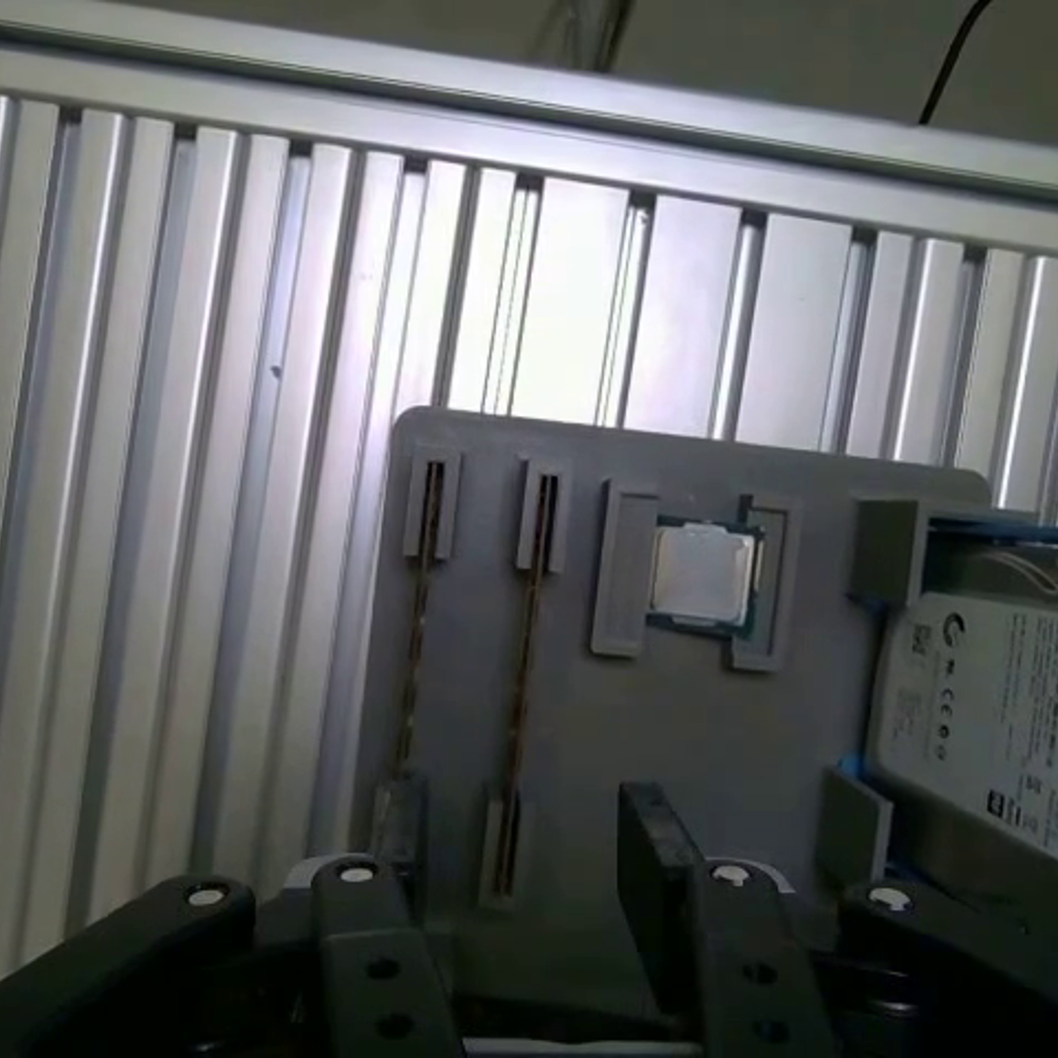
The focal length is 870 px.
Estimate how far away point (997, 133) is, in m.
0.30
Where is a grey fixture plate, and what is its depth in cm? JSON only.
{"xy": [726, 728], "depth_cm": 29.7}
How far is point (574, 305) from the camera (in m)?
0.30
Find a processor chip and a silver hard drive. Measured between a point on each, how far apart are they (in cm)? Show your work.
Processor chip: at (699, 578), depth ≈ 28.7 cm
Silver hard drive: at (1034, 728), depth ≈ 21.7 cm
Difference in the image plane ≈ 7.4 cm
Depth difference = 28.7 - 21.7 = 7.0 cm
Total distance = √(difference in the image plane² + depth difference²) = √(7.4² + 7.0²) = 10.2 cm
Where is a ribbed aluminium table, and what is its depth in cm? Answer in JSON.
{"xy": [87, 552], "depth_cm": 29.9}
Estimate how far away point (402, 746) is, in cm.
29.2
